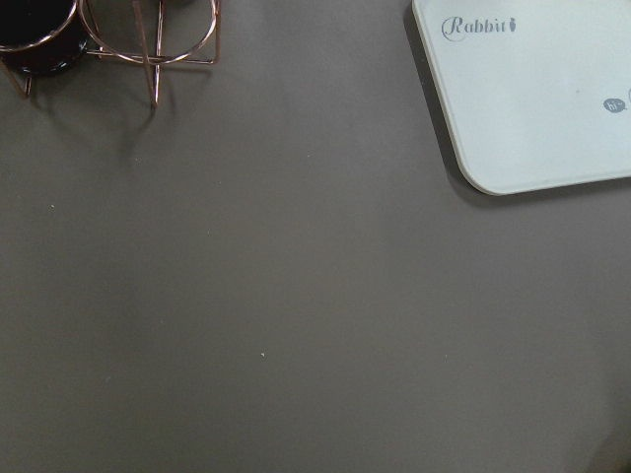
Q1. Straight-line distance, the point at x=609, y=383 to the point at x=432, y=439?
1) 3.1 inches
2) 1.4 inches
3) 6.6 inches
4) 14.3 inches
A1. 3

Q2. Straight-line distance, the point at x=289, y=318 to the point at x=296, y=309? I need it in inches.
A2. 0.3 inches

Q3. Straight-line distance, the point at x=582, y=39 to the point at x=137, y=378?
1) 9.8 inches
2) 20.7 inches
3) 2.2 inches
4) 4.6 inches
A3. 2

Q4. Distance of the point at x=296, y=309 from the lens?
1) 13.1 inches
2) 28.8 inches
A4. 1

